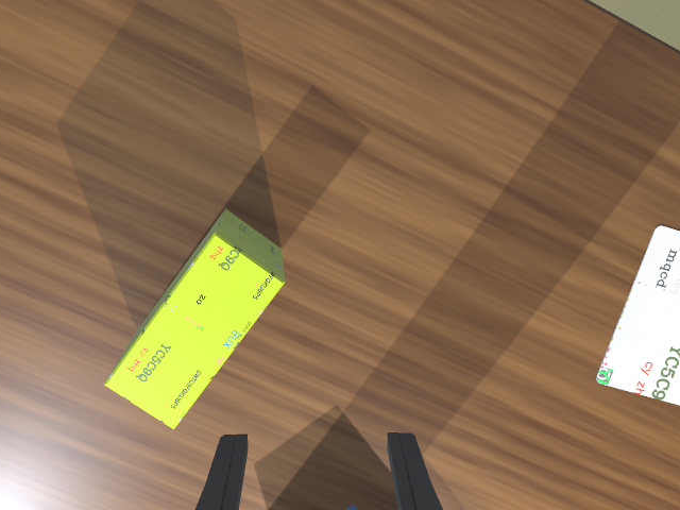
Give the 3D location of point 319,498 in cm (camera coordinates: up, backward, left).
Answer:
(-12.8, -35.3, 1.1)

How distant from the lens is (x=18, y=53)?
0.967 feet

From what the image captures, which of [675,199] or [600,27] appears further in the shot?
[675,199]

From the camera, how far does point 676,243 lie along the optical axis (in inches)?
13.58

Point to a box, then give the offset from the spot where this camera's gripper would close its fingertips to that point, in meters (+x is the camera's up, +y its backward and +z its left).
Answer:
(199,320), offset (0.015, -0.113, 0.049)

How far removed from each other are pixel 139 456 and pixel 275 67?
204 mm

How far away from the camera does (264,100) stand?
31.0 cm

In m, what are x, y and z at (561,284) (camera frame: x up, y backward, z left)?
(-0.015, -0.344, -0.111)

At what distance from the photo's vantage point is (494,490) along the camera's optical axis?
363 millimetres

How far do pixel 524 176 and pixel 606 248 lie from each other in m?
0.056

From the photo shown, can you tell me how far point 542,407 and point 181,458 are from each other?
189 millimetres

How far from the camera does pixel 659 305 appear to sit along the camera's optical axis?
351mm

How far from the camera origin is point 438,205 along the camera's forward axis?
0.329 metres

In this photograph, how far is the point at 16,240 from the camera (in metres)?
0.311

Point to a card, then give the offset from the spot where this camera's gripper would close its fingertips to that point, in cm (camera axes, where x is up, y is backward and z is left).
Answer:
(673, 316), offset (0.9, -20.8, -17.5)

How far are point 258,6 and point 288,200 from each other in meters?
0.088

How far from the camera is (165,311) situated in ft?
0.837
